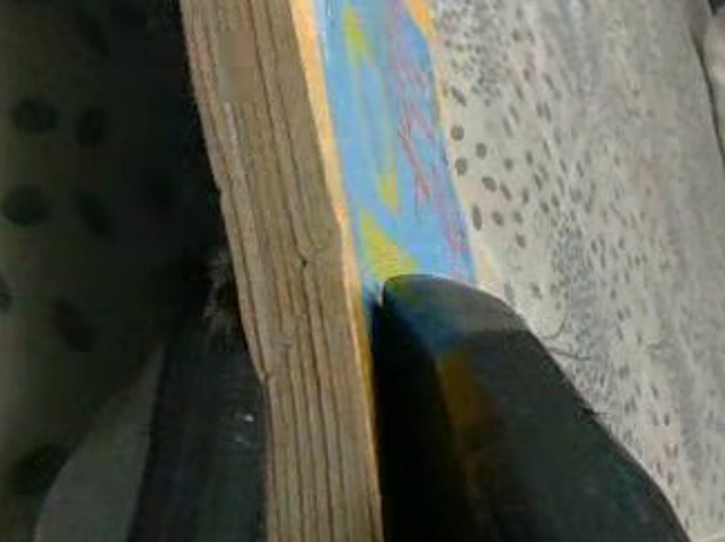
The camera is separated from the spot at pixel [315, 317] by 7.5 cm.
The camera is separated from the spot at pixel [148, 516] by 6.1 cm.
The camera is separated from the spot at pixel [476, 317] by 8.2 cm.
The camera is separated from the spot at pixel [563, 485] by 6.5 cm.
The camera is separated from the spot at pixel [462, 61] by 27.1 cm.
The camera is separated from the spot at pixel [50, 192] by 11.6 cm.
